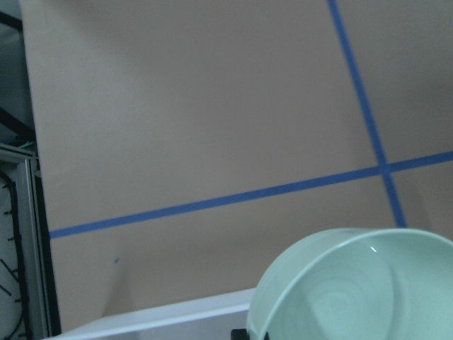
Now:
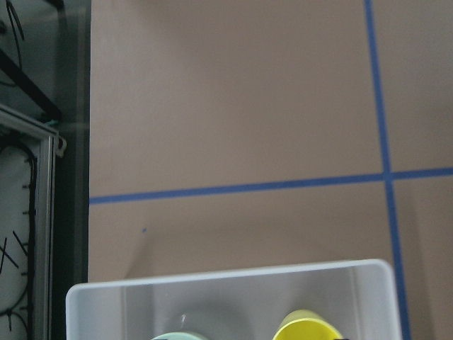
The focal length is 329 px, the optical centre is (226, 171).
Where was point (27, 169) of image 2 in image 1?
[6, 195]
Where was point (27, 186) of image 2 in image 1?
[8, 212]
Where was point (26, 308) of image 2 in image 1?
[25, 334]
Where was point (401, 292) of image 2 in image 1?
hidden
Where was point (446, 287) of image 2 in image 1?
hidden
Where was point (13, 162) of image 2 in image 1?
out of view
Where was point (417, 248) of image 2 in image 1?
hidden
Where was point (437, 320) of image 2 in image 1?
out of view
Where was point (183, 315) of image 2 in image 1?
out of view
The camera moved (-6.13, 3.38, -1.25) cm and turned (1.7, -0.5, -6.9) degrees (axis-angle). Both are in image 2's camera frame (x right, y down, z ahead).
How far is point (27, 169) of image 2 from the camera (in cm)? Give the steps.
Same point in image 1: (6, 195)
Lens distortion: small
Corrected for the turn = (6, 195) rotated by (-1.7, 0.5, 6.9) degrees = (8, 178)
Disparity in x = 8 - 27 = -19 px
Pixels from centre = 8 - 226 = -218 px
Depth = (focal length · move right - pixels from centre · move ahead) / disparity = (329 · (-6.13) - (-218) · (-1.25)) / (-19) = (-2016.77 - 272.5) / (-19) = -2289.27 / (-19) = 120.5 cm
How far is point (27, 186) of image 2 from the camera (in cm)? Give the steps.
Same point in image 1: (8, 212)
Lens distortion: small
Corrected for the turn = (8, 212) rotated by (-1.7, 0.5, 6.9) degrees = (8, 195)
Disparity in x = 8 - 27 = -19 px
Pixels from centre = 8 - 226 = -218 px
Depth = (focal length · move right - pixels from centre · move ahead) / disparity = (329 · (-6.13) - (-218) · (-1.25)) / (-19) = (-2016.77 - 272.5) / (-19) = -2289.27 / (-19) = 120.5 cm
